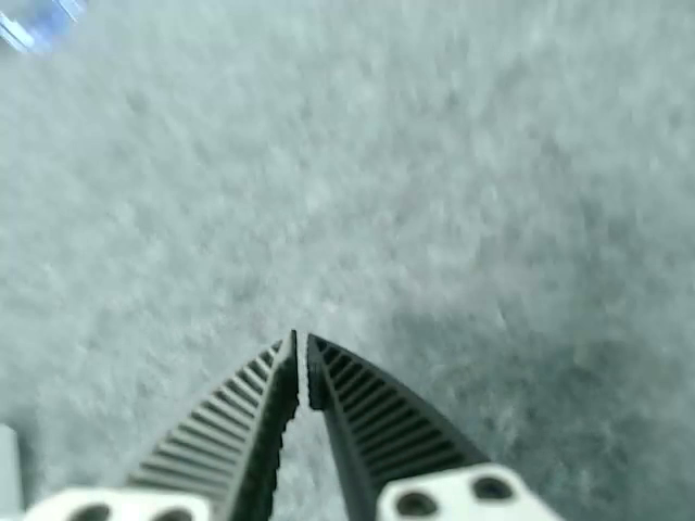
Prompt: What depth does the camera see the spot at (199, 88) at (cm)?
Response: Its depth is about 27.3 cm.

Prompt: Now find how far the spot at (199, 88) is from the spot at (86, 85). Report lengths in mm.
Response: Around 91 mm.

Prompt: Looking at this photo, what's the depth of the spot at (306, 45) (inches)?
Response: 10.3 in, roughly.

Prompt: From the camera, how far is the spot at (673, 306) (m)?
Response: That's 0.155 m.

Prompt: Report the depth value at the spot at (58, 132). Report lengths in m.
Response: Roughly 0.297 m.

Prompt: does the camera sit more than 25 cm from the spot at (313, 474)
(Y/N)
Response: N

